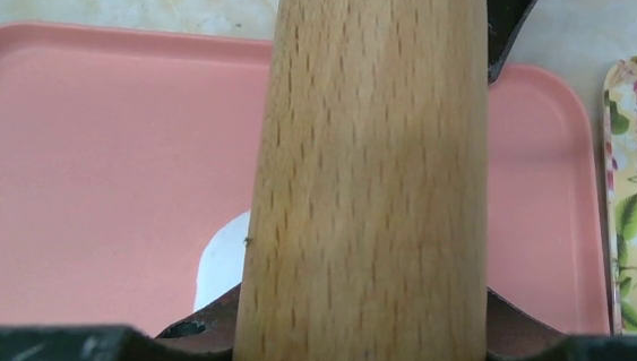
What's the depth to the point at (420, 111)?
69 millimetres
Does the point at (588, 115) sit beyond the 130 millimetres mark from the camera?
Yes
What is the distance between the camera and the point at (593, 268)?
226 millimetres
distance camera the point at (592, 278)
225 millimetres
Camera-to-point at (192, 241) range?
231 millimetres
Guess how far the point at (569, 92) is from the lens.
245 millimetres
